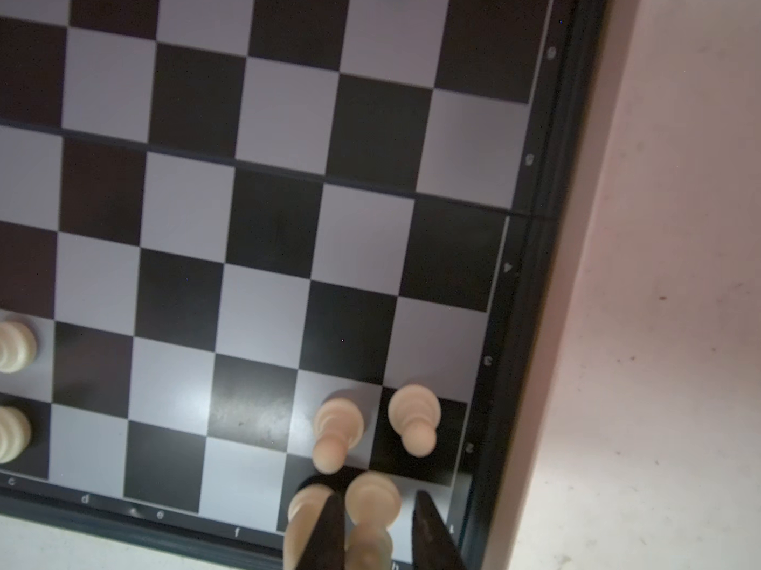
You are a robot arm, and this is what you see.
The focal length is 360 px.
**How wide is the pawn near column 412, row 403, for grasping purposes in inches?**
0.6 in.

**What's the length of the vector from the board near column 226, row 181 to the pawn near column 412, row 403?
(a) 0.9 in
(b) 3.3 in
(c) 1.7 in**
(b) 3.3 in

